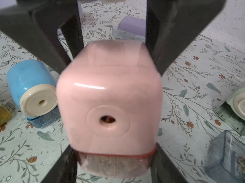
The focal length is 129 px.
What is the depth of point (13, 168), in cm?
17.5
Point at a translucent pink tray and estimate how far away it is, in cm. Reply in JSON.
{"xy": [113, 165], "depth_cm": 8.1}
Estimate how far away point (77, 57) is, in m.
0.075
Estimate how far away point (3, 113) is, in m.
0.202
